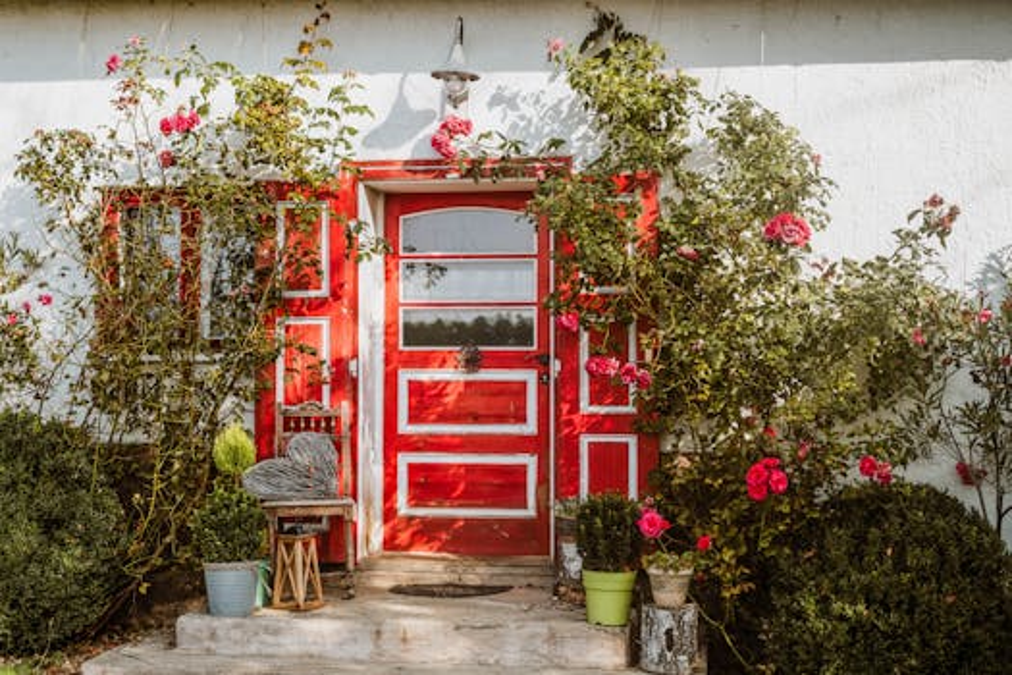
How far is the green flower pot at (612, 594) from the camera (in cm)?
573.0
